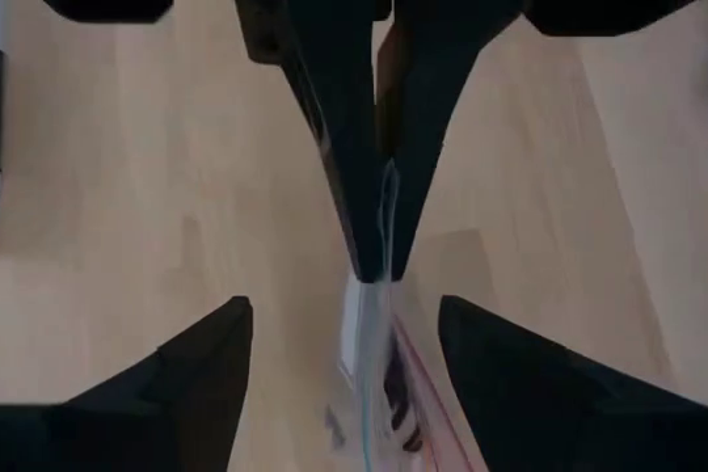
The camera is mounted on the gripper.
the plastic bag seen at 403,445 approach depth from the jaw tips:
91 millimeters.
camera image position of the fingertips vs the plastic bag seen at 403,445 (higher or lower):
Higher.
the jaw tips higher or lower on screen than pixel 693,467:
Higher.
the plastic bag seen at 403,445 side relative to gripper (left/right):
Right.
